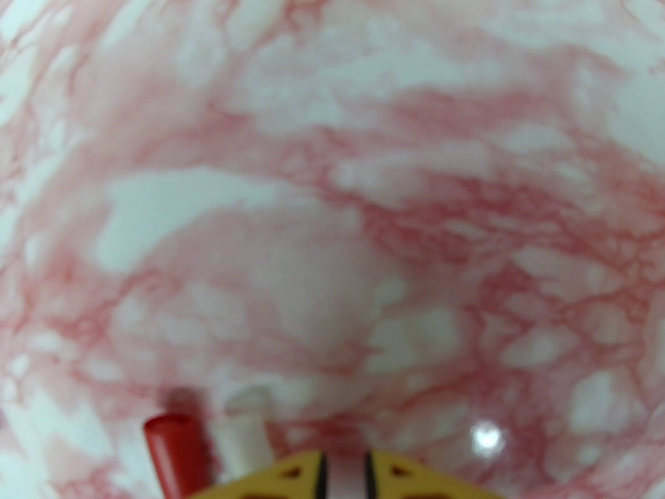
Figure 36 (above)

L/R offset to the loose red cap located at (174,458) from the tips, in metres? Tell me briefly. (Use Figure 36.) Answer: Just about 0.053 meters to the left.
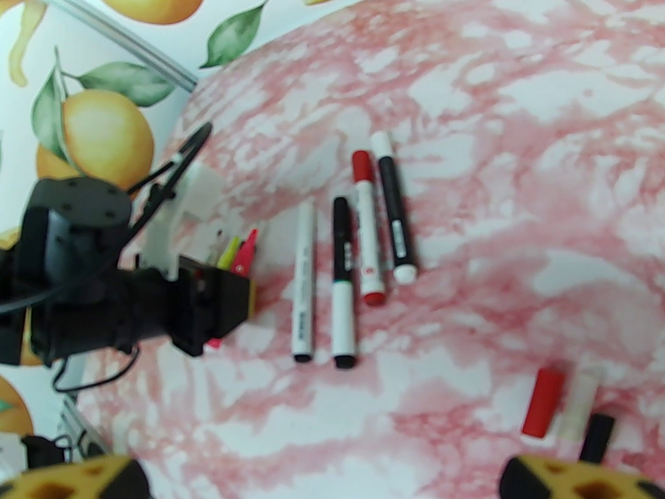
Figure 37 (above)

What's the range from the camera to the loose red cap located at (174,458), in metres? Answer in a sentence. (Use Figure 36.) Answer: The depth is 0.095 meters.
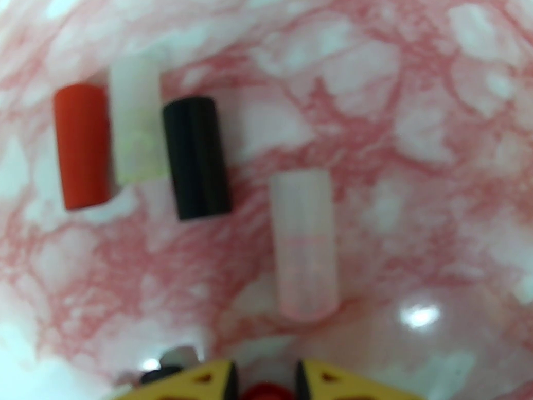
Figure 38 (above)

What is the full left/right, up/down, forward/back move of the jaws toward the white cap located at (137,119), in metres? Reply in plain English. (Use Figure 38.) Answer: 0.039 meters to the left, 0.066 meters up and 0.033 meters forward, relative to the hand.
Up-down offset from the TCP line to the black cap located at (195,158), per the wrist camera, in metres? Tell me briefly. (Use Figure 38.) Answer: 0.057 meters up in the tool frame.
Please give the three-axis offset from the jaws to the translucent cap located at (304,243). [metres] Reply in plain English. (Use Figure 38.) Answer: 0.007 meters to the right, 0.039 meters up and 0.013 meters forward, relative to the hand.
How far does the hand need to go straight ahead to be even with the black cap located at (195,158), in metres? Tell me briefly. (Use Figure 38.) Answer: Close to 0.022 meters.
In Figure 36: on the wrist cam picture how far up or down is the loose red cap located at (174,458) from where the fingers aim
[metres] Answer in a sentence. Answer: Jog 0.005 meters down.
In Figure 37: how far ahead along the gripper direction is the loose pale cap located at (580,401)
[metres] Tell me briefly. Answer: Approximately 0.076 meters.
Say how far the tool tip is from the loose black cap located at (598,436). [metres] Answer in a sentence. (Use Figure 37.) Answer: It's 0.160 meters.
